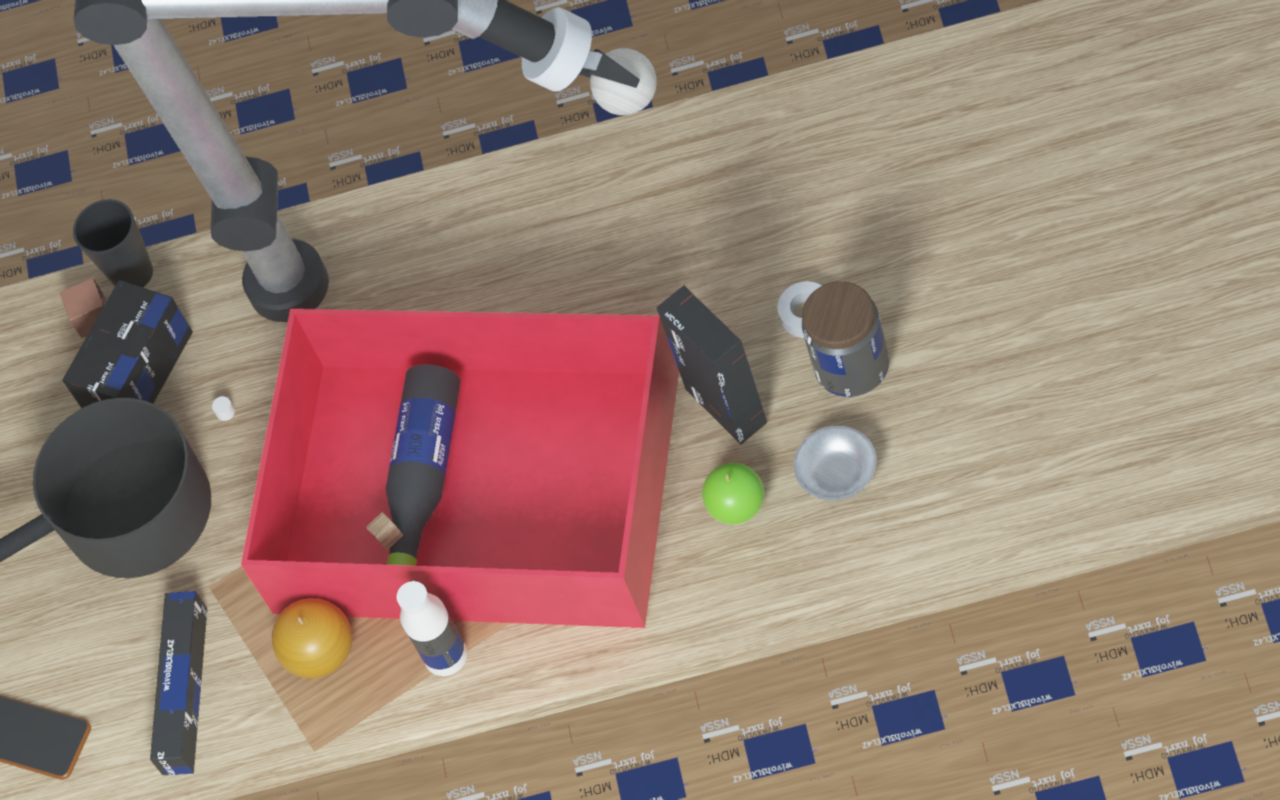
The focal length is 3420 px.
<question>If I'm looking through this camera, how far away is the box @ (179, 683)?
[A] 11.66 metres
[B] 3.52 metres
[C] 6.40 metres</question>
<answer>B</answer>
<question>How far does the bottle @ (431, 630) lie from the point of view of this shot?
[A] 5.56 metres
[B] 14.63 metres
[C] 3.42 metres
[D] 9.01 metres</question>
<answer>C</answer>
<question>From this vantage point, how far off is the ball @ (622, 93)?
[A] 1.83 metres
[B] 3.41 metres</question>
<answer>B</answer>
<question>Need the closer of the point at (74, 250) and the point at (71, 476) to the camera.
[A] the point at (74, 250)
[B] the point at (71, 476)</question>
<answer>B</answer>
<question>Can you tell how far the cube @ (83, 305) is from the camera?
[A] 3.77 metres
[B] 8.14 metres</question>
<answer>A</answer>
<question>How much further from the camera does the point at (997, 705) appear to be than the point at (262, 275)?
[A] 1.36 metres
[B] 0.92 metres
[C] 0.62 metres</question>
<answer>C</answer>
<question>What's the depth to the point at (295, 603)?
[A] 3.51 metres
[B] 5.32 metres</question>
<answer>A</answer>
